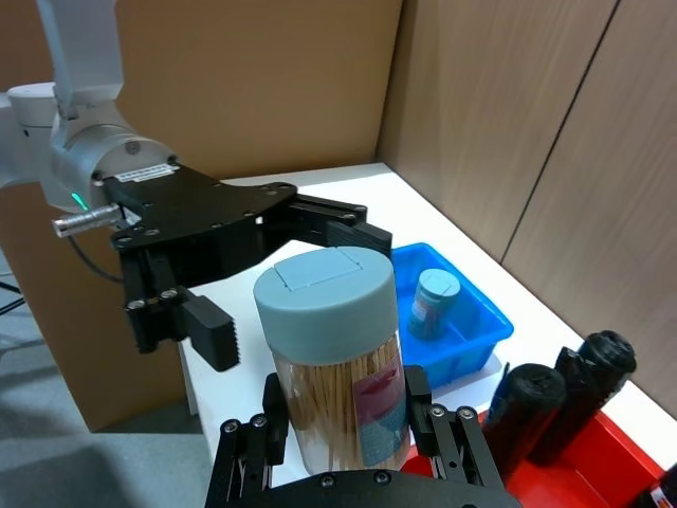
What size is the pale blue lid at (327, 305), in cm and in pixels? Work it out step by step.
Real size ≈ 4.4 cm
Edges: (259, 316), (395, 296)
Size in the image = √((395 − 259)² + (316 − 296)²) = 137 px
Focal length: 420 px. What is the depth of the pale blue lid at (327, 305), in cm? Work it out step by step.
Depth = focal length × real size ÷ size in the image = 420 × 4.4 ÷ 137 = 13.5 cm
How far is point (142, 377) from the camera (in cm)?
98.4
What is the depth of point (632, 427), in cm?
46.7
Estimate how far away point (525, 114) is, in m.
0.581
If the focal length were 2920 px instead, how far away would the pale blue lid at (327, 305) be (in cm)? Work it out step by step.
Depth = focal length × real size ÷ size in the image = 2920 × 4.4 ÷ 137 = 93.8 cm
